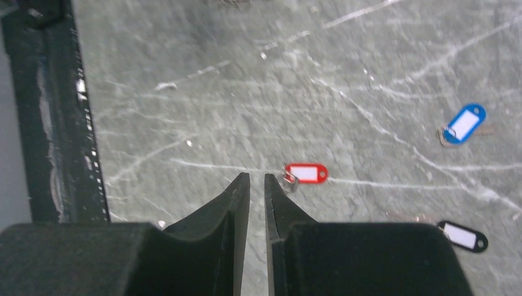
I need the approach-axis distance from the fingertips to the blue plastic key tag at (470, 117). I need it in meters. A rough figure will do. Roughly 0.12 m.
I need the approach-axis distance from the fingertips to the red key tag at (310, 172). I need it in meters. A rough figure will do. Roughly 0.09 m.
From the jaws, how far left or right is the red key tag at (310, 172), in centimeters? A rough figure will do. 6 cm right.
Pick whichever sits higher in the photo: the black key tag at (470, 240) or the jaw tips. The jaw tips.
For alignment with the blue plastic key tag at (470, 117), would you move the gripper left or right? Right.
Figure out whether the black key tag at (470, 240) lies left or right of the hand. Right.
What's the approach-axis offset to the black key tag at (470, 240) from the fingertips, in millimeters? Roughly 17 mm.
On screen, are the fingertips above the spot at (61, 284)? Yes.
